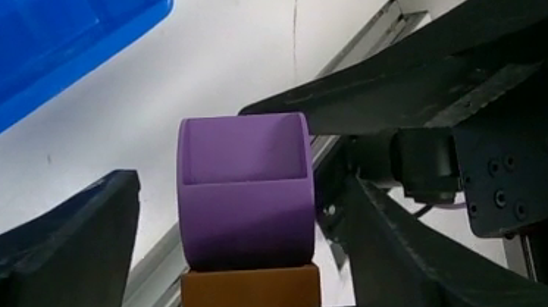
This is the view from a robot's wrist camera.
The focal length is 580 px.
In this image, how far are the gripper's fingertips from the brown brick near [250, 290]? [cm] No need to be exact.
Answer:
3
Is the gap between the fingertips and the purple lego near [246, 188] smaller than 3 cm? Yes or no?
Answer:
Yes
